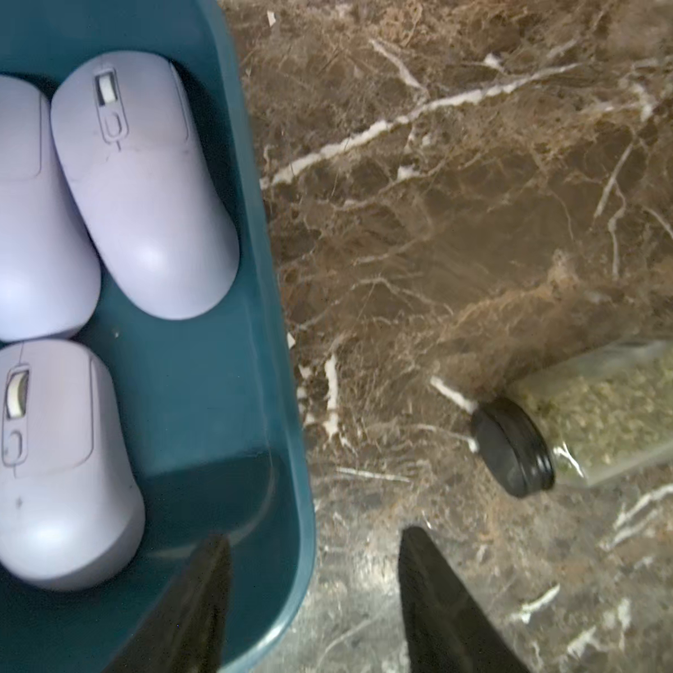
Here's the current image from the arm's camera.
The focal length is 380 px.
Input: What's the spacing between the jaw tips and the spice jar located at x=605, y=414?
Options: 9.1 cm | 14.8 cm | 5.6 cm
Output: 14.8 cm
Input: Tell me whether the white mouse located at x=164, y=234 sits left of the fingers.
Options: No | Yes
Output: Yes
Input: Tell me the along-axis distance from the gripper's tips to the white mouse located at x=164, y=234.
Options: 9.7 cm | 4.6 cm
Output: 9.7 cm
